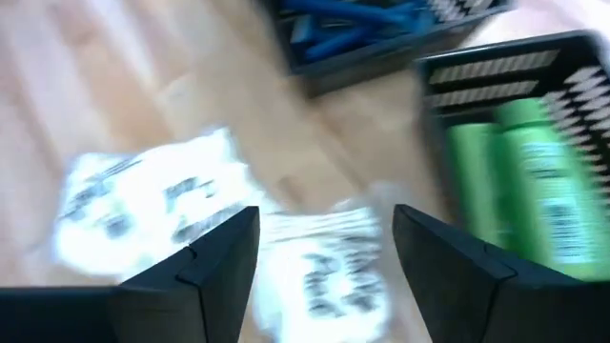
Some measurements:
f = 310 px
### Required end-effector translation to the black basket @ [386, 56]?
right: 4.6 centimetres / up: 5.3 centimetres / forward: 12.9 centimetres

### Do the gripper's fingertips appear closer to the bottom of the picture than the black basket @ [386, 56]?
yes

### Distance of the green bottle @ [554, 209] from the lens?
15.0 centimetres

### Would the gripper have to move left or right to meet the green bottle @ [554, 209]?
right

